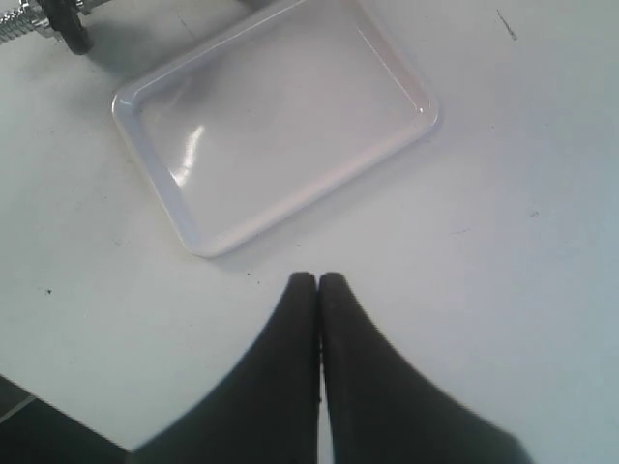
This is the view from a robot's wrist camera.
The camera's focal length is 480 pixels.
distance camera to pixel (x=361, y=84): 50.1 centimetres
camera depth of pixel (x=105, y=268): 44.5 centimetres
pixel (x=484, y=90) camera distance: 49.2 centimetres
lens-to-pixel (x=474, y=164) distance: 46.4 centimetres
depth to pixel (x=273, y=89): 50.4 centimetres
spatial distance pixel (x=484, y=90) to pixel (x=210, y=249): 31.9 centimetres
